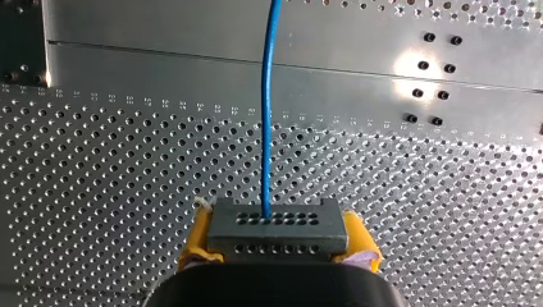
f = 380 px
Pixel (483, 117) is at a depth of 452 mm.
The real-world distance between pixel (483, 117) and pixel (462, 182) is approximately 82 mm.
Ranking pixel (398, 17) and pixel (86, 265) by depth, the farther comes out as pixel (86, 265).
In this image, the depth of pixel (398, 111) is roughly 449 mm.
